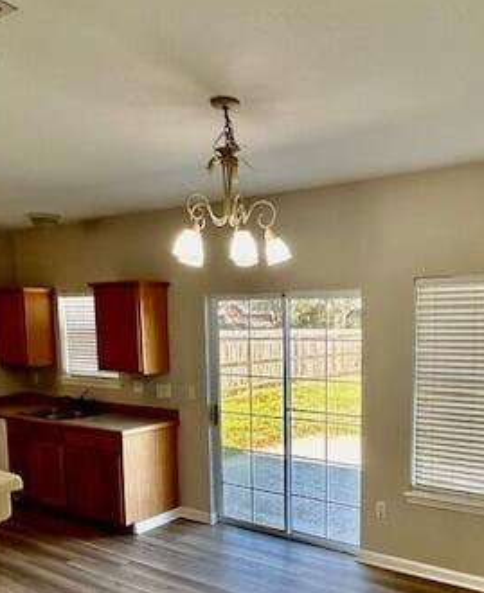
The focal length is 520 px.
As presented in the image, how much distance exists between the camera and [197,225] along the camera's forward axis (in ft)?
7.78

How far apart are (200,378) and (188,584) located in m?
1.61

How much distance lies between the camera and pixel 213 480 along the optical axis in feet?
15.3

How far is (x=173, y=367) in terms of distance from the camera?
4840mm

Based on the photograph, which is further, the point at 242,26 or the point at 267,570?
the point at 267,570

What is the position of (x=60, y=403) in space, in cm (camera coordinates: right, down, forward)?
(-187, 111, 564)

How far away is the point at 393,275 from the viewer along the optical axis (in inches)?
140

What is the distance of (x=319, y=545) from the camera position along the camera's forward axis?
4.10 metres

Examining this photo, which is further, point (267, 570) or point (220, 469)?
point (220, 469)

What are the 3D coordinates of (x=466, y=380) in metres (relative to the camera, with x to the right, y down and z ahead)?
(1.46, 0.54, 3.31)

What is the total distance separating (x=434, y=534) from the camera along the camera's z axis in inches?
137

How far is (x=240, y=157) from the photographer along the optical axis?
309cm

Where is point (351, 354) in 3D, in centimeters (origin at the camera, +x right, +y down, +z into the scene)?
(83, 43, 385)

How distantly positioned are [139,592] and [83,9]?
3.49 m

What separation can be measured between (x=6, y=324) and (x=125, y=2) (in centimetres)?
496

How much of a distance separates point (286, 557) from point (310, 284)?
6.73ft

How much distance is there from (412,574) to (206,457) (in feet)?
6.30

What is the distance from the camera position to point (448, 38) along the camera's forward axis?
163 centimetres

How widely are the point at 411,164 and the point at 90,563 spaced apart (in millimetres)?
3682

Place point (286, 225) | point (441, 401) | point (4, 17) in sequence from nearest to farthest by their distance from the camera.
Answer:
point (4, 17)
point (441, 401)
point (286, 225)

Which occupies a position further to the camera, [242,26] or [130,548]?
[130,548]

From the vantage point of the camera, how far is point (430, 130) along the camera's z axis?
256cm

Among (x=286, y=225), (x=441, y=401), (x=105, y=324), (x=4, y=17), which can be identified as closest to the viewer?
(x=4, y=17)
